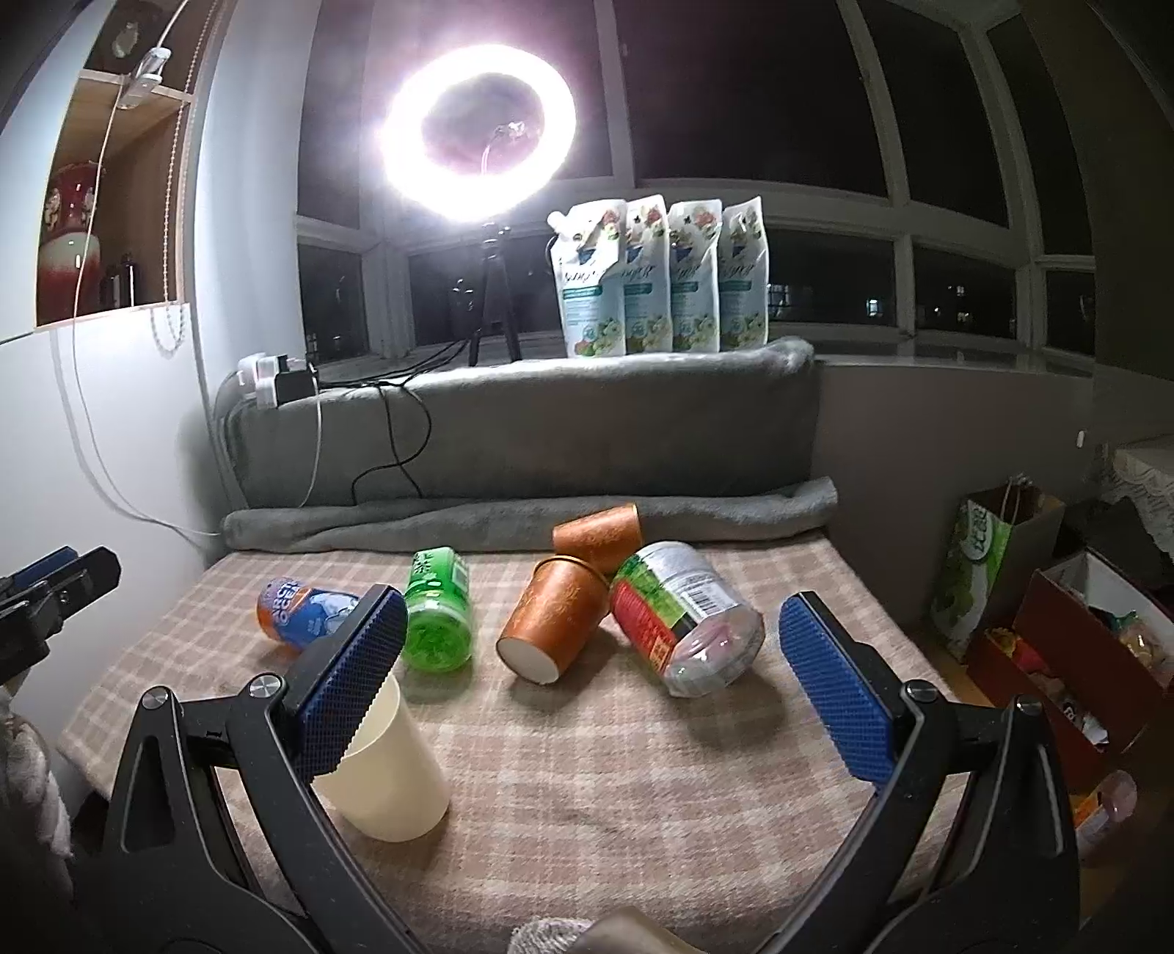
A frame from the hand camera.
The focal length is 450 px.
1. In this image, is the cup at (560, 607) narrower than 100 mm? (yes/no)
Yes.
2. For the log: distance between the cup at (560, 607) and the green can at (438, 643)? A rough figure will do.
99 mm.
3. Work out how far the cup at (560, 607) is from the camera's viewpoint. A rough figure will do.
313 mm.
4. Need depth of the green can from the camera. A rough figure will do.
310 mm.
